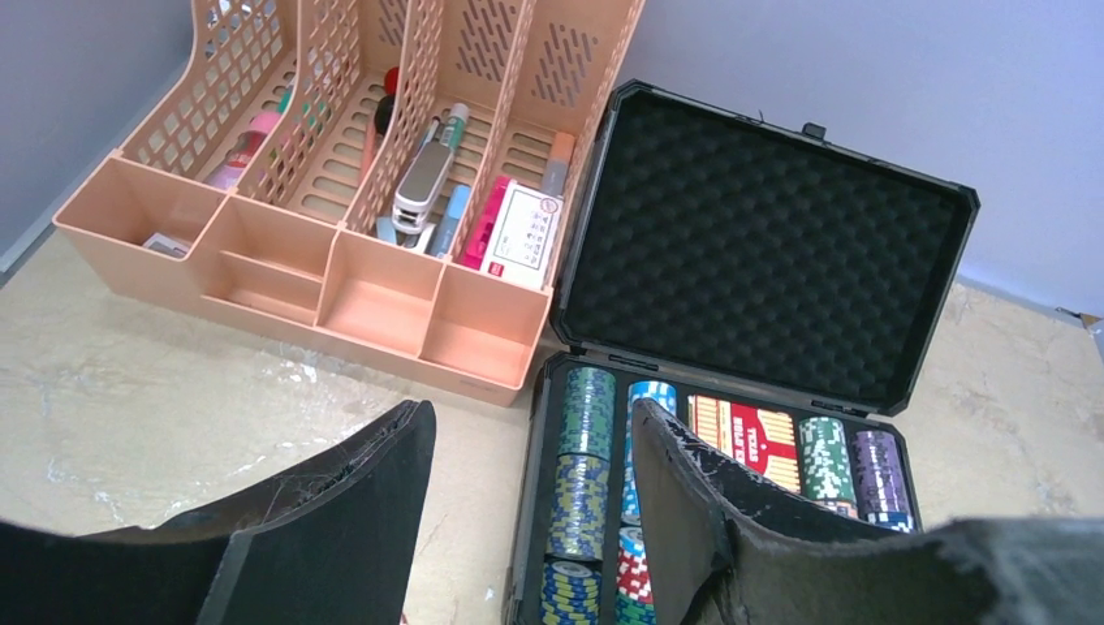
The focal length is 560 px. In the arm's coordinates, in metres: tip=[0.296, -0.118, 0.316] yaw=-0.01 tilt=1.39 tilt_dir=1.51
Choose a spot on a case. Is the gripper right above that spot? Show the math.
Case: at (760, 263)
Spot straight below the gripper: (437, 566)
Error right in the picture ≈ 0.238 m
Error up in the picture ≈ 0.233 m
Picture right, in the arm's axes = (cos(yaw), sin(yaw)) = (cos(-0.01), sin(-0.01)) = (1.000, -0.010)
Picture up, in the arm's axes = (-sin(yaw), cos(yaw)) = (0.010, 1.000)
Move = error right * picture right + error up * picture up = 0.238 * (1.000, -0.010) + 0.233 * (0.010, 1.000) = (0.240, 0.231) m
Target = tip + move = (0.296, -0.118) + (0.240, 0.231) = (0.536, 0.113) m
Distance to move = sqrt(0.240^2 + 0.231^2) = 0.333 m
Lined up (within 0.02 m)? 0.333 >= 0.02, so no
